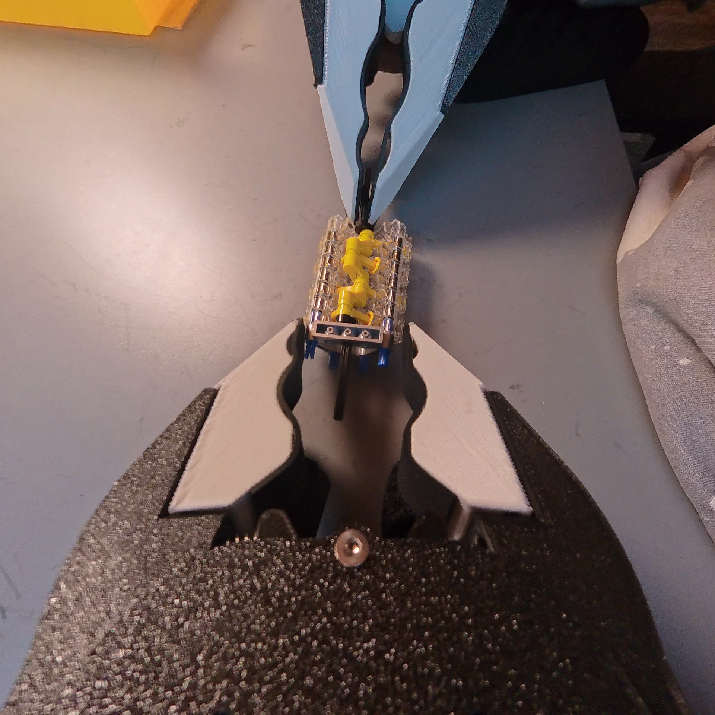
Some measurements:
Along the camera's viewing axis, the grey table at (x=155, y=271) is 7.2 inches out.
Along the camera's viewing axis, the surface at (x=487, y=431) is 3.1 inches out.
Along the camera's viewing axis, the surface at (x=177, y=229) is 7.6 inches out.
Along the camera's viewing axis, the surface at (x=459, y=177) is 7.9 inches out.
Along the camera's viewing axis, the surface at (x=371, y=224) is 7.0 inches out.
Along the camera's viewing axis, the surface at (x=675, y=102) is 10.5 inches out.
